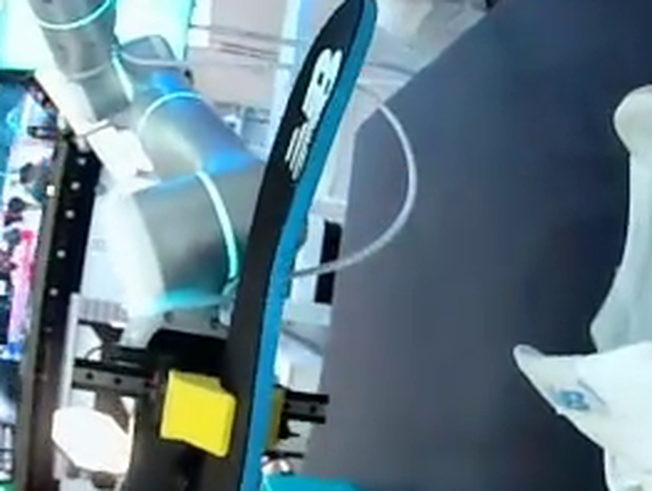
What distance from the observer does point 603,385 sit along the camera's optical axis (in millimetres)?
144

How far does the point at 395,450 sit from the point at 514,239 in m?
0.32

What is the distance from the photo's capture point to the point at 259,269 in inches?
6.45

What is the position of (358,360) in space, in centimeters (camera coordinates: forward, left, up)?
(85.4, -5.5, -18.9)

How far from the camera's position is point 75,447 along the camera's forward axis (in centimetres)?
488.1

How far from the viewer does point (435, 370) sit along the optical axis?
23.29 inches

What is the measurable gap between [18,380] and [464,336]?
20.805 feet

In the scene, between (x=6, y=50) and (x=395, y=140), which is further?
(x=6, y=50)

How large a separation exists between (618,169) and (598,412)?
0.879 ft

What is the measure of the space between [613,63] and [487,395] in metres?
0.32

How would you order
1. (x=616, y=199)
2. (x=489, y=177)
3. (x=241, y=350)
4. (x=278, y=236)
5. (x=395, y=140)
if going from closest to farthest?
(x=278, y=236) < (x=241, y=350) < (x=616, y=199) < (x=489, y=177) < (x=395, y=140)

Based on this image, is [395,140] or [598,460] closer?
[598,460]

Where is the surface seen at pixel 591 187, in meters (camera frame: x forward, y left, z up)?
(0.385, -0.215, 0.052)

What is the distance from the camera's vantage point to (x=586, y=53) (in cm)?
40.1

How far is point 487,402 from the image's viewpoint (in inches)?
18.49

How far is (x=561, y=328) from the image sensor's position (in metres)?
0.39

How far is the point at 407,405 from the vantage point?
2.087ft

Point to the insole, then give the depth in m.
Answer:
(278, 281), 0.144 m
